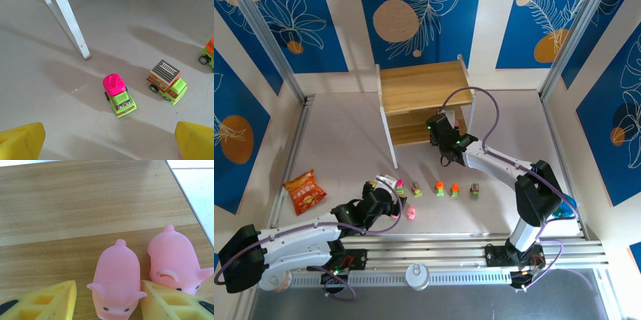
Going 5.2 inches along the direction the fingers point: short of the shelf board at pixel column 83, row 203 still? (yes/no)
No.
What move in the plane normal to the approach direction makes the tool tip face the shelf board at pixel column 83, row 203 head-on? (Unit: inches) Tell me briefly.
Approximately 1.0 inches to the left and 1.8 inches up.
